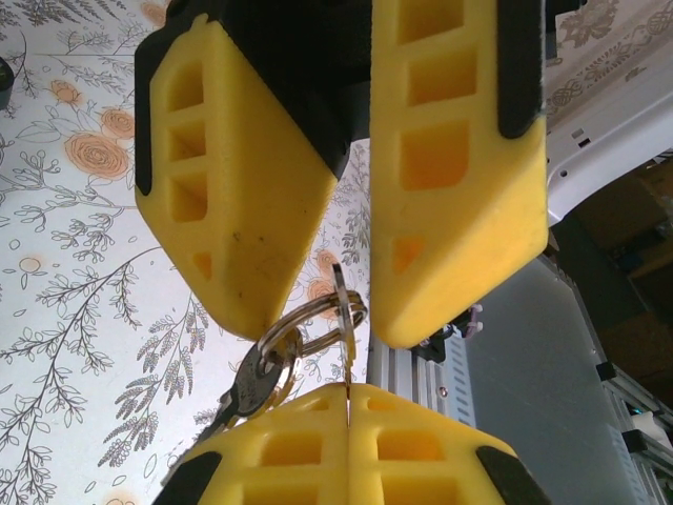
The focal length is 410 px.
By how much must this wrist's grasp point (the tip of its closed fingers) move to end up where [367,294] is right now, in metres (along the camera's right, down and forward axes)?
(0.025, 0.005, 0.303)

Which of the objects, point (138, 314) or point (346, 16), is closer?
point (346, 16)

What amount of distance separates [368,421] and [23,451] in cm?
18.6

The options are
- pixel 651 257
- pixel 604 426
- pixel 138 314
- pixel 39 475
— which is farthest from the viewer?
pixel 651 257

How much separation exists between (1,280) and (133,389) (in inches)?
3.36

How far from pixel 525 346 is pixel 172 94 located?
0.591 meters

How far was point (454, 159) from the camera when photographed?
0.210 feet

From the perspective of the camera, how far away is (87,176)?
26.6 centimetres

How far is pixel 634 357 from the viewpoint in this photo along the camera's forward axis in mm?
2942

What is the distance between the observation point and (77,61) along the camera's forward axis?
310 mm

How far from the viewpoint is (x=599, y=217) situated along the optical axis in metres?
5.030

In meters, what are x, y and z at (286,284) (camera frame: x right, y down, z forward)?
(-0.013, 0.007, 0.097)

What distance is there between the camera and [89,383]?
0.676 feet

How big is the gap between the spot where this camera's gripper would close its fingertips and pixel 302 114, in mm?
75

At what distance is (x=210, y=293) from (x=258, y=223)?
19mm

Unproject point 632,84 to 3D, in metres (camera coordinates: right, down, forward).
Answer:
(0.224, -0.129, 0.311)

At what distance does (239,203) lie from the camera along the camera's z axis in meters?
0.083

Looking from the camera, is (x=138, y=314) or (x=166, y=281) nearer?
(x=138, y=314)

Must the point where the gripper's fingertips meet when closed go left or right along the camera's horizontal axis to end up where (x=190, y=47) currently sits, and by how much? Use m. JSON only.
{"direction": "left", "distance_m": 0.033}

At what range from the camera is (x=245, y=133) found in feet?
0.284

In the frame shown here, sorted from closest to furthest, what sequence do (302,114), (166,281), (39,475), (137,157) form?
(137,157) < (302,114) < (39,475) < (166,281)

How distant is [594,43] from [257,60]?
64.4 centimetres

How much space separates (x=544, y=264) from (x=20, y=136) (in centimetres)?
85.9

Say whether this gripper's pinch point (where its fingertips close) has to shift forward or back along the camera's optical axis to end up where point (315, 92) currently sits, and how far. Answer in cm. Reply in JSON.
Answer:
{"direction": "forward", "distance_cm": 2.5}

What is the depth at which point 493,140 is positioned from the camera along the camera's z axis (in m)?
0.057

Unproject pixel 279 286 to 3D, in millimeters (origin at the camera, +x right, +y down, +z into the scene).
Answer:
(-14, 8, 94)

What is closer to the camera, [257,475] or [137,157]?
[257,475]
